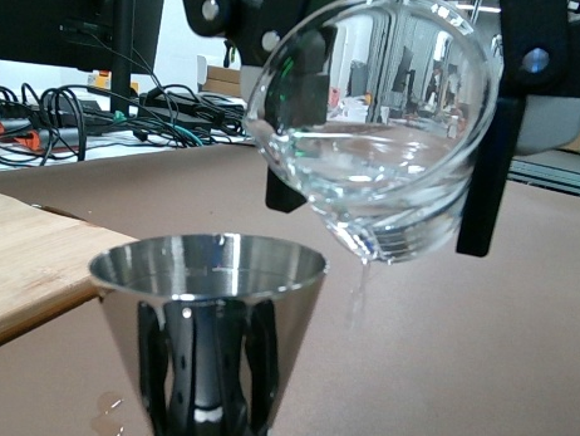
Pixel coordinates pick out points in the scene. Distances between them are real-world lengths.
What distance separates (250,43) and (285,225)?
0.397 metres

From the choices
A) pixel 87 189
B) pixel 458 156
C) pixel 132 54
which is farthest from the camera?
pixel 132 54

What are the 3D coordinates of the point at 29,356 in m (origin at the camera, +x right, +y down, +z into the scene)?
(-0.143, 0.076, 0.253)

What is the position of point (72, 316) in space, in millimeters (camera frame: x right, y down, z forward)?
(-139, 62, 298)

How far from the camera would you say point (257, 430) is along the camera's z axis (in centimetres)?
8.8

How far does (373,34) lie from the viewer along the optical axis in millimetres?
130

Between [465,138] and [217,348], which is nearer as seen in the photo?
[217,348]

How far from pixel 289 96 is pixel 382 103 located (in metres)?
0.026

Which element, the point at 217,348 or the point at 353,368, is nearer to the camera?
the point at 217,348

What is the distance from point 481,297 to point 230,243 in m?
0.400

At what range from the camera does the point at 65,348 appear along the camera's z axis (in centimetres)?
26.6

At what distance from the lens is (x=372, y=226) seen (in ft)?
0.502

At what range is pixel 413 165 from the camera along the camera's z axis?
135 mm

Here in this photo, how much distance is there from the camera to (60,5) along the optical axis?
2.974 feet

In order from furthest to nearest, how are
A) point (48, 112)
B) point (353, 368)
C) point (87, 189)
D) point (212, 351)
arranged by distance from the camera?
point (48, 112) > point (87, 189) > point (353, 368) > point (212, 351)

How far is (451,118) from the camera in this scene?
0.138 m

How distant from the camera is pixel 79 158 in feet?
2.286

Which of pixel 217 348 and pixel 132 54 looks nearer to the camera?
pixel 217 348

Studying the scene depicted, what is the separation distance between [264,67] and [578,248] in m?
0.693

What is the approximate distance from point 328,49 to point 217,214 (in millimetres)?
433

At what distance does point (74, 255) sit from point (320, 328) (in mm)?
186

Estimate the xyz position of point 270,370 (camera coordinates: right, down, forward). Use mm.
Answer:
(-3, 27, 84)

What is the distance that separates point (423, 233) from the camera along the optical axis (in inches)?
6.37
